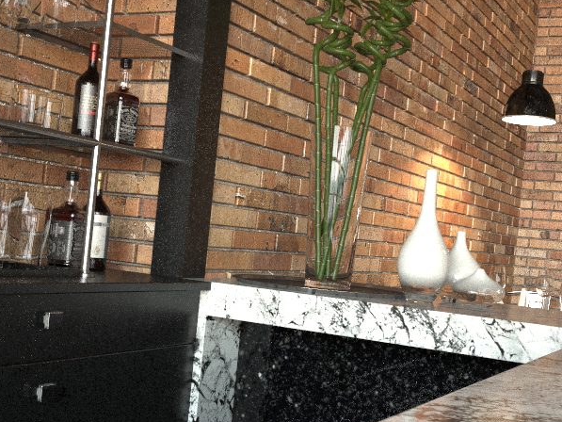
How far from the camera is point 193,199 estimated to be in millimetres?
2572

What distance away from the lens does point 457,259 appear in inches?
101

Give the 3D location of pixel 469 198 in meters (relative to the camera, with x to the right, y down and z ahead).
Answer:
(1.15, -0.08, 5.06)

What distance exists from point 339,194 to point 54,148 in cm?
89

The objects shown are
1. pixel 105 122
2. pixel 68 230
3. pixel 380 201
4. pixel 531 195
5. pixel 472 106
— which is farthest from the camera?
pixel 531 195

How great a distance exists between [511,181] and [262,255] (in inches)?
136

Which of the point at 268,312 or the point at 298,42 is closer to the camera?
the point at 268,312

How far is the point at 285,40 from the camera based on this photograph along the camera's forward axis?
3.00m

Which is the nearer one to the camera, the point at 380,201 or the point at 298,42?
the point at 298,42

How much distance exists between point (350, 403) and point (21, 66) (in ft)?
4.54

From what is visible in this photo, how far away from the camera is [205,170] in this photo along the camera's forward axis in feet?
8.58

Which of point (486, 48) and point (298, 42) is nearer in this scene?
point (298, 42)

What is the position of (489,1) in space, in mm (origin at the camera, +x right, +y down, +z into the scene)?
(1281, -1290, 5108)

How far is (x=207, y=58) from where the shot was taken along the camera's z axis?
8.49 ft

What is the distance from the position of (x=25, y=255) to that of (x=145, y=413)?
551 mm

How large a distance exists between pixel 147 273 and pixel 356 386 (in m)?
0.73

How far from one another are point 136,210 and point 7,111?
54cm

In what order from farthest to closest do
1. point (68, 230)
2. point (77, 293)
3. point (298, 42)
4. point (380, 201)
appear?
point (380, 201)
point (298, 42)
point (68, 230)
point (77, 293)

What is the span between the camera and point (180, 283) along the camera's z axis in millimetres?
2362

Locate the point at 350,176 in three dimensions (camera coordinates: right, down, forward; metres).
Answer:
(0.22, -0.11, 2.63)

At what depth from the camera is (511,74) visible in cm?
570

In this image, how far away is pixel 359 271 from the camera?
12.2ft

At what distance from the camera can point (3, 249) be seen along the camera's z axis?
7.25 ft
